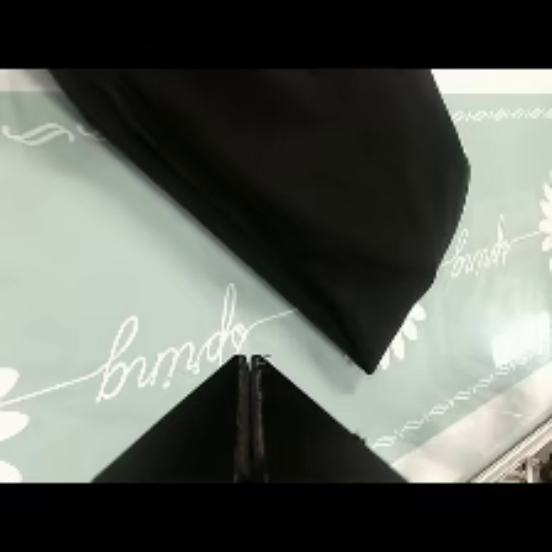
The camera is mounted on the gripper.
Input: When you look at this photo, can you tell me which of the two, pixel (166, 176) or pixel (28, 171), is positioned farther away from the camera that took it? Tell me briefly.
Output: Of pixel (166, 176) and pixel (28, 171), the camera is farther from pixel (166, 176).
Input: Work out how far pixel (85, 114) is from the camera's viewpoint. Roughly is fine. Tell me briefly.
Output: Looking through the camera, pixel (85, 114) is about 0.28 metres away.
Input: Pixel (92, 395) and pixel (548, 156): which is further from the camera? Tell me briefly.
Output: Of pixel (92, 395) and pixel (548, 156), the more remote from the camera is pixel (548, 156).
